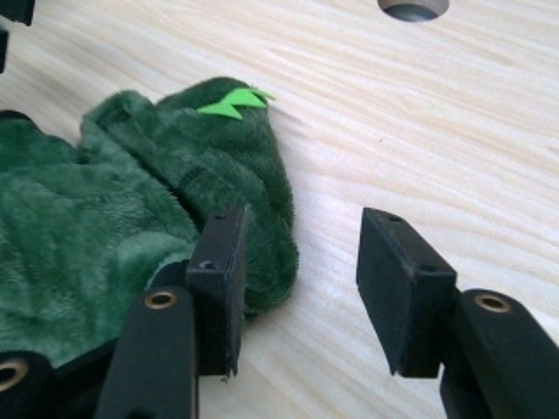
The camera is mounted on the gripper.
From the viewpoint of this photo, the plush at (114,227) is 15.1 centimeters away.
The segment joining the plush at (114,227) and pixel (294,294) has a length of 8.4 centimeters.
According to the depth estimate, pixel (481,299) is 6.9 centimeters from the camera.
